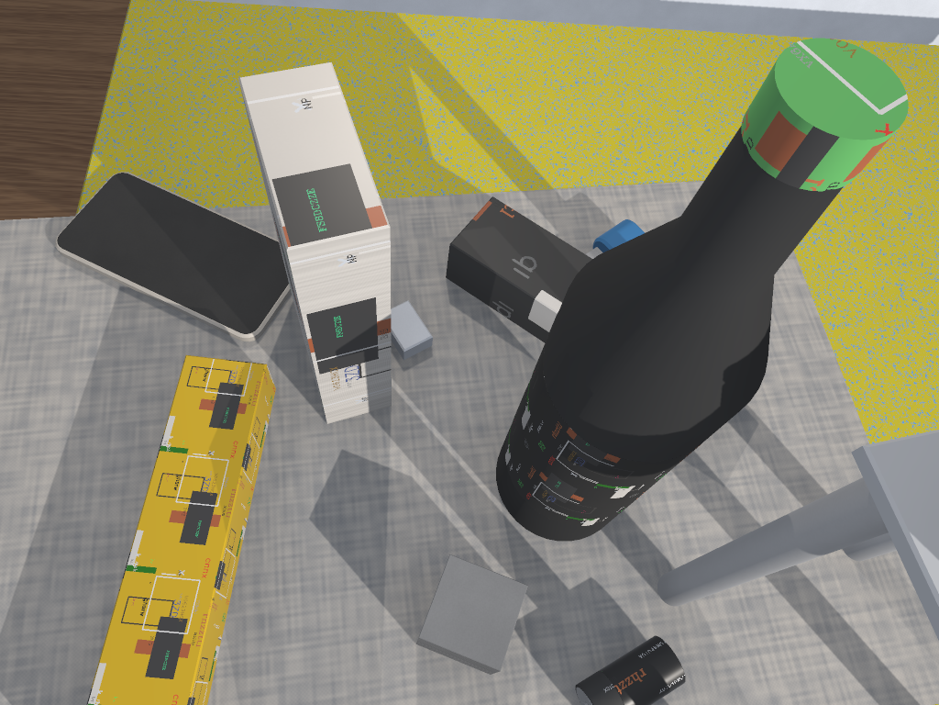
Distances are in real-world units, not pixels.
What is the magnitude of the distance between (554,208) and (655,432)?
294 mm

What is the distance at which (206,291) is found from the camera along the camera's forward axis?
45.1cm

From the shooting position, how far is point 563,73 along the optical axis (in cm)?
57.4

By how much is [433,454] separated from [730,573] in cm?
17.7

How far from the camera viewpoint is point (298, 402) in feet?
1.422

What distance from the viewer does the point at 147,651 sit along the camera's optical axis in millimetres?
335

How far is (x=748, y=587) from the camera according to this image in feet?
1.346

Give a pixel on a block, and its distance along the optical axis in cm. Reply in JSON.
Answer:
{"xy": [408, 330], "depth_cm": 44.6}

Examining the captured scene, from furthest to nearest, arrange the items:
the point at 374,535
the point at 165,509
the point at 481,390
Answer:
1. the point at 481,390
2. the point at 374,535
3. the point at 165,509

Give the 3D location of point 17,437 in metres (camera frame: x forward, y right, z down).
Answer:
(0.409, -0.254, 0.048)

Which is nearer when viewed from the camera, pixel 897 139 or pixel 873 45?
pixel 897 139

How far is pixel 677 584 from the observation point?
377 mm

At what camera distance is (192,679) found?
13.05 inches

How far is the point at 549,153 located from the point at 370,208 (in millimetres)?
293

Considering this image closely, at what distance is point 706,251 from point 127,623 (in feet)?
1.005

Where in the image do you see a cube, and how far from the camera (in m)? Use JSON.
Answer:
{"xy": [472, 615], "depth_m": 0.350}

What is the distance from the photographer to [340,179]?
280mm

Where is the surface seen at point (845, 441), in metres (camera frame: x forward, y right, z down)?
(0.456, 0.237, 0.056)

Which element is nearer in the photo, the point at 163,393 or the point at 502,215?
the point at 163,393
